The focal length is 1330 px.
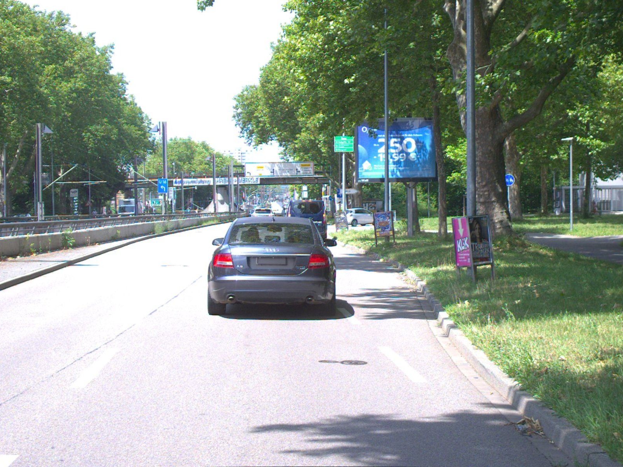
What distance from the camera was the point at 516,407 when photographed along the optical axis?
1075cm

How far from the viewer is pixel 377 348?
15205mm

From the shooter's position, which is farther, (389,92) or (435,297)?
(389,92)

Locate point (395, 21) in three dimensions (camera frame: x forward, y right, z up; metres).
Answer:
(44.19, 2.77, 6.96)

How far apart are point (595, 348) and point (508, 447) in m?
4.37

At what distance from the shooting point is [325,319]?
19.2 metres

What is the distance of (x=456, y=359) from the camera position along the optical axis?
14.2 meters

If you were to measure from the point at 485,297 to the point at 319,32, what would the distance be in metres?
33.4

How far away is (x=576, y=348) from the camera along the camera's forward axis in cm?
1313

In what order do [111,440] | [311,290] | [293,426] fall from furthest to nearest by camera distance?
[311,290], [293,426], [111,440]

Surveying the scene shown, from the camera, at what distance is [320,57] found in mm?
50352

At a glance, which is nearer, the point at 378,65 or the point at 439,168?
the point at 378,65

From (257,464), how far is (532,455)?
1.80 metres

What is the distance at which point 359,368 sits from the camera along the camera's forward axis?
13.2 metres

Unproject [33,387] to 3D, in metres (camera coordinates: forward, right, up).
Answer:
(11.65, -2.43, -1.34)

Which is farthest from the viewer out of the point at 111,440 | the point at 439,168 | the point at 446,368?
the point at 439,168

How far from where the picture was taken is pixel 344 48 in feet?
164

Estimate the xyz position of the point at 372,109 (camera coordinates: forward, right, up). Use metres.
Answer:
(51.79, 2.37, 4.79)

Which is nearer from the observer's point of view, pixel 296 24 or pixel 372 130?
pixel 296 24

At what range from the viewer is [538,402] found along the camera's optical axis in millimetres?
10112

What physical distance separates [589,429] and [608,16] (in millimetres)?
19847

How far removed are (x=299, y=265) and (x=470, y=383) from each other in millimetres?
6115

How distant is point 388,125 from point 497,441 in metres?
46.1
